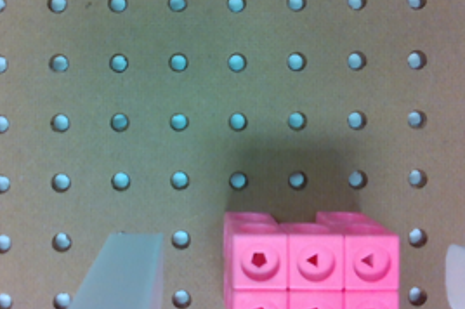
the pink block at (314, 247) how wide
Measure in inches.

About 0.7 in.

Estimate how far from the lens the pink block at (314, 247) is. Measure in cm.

About 18.3 cm.

